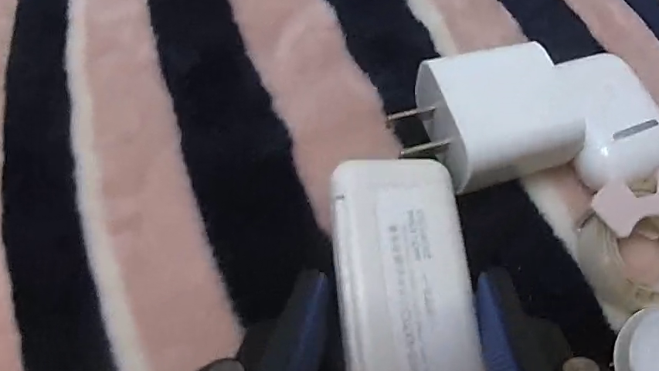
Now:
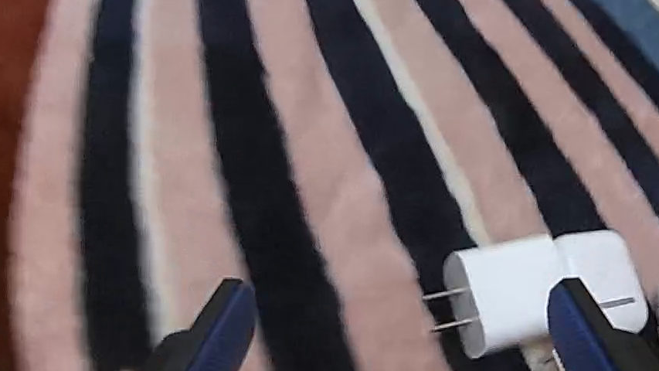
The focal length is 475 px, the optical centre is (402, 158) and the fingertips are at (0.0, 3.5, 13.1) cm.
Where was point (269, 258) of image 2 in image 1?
[204, 102]
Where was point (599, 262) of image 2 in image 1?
[603, 87]
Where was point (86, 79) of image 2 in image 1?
out of view
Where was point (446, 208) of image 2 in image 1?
[414, 35]
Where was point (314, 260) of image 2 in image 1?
[257, 96]
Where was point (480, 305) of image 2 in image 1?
[460, 125]
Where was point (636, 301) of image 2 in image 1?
out of view
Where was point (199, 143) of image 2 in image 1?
[133, 4]
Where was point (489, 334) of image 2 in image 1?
[474, 154]
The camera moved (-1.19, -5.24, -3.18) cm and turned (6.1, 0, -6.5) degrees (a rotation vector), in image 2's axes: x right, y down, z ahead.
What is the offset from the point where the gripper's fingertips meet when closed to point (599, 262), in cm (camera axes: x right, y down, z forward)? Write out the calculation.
In image 1: (603, 87)
Lens distortion: too large to triangulate
Depth by eye ≈ 19.9 cm
Right of the camera ≈ 9.0 cm
Down from the camera ≈ 4.7 cm
From the fingertips = (right, down, depth) - fingertips = (9.0, 4.7, 19.9) - (0.0, 3.5, 13.1) = (9.0, 1.2, 6.8) cm
Between the fingers? no
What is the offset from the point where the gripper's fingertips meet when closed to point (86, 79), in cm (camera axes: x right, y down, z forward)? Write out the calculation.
In image 1: out of view, so can't triangulate
Depth by eye ≈ 22.0 cm
Right of the camera ≈ -17.6 cm
Down from the camera ≈ -4.4 cm
From the fingertips = (right, down, depth) - fingertips = (-17.6, -4.4, 22.0) - (0.0, 3.5, 13.1) = (-17.6, -7.9, 8.9) cm
Between the fingers? no
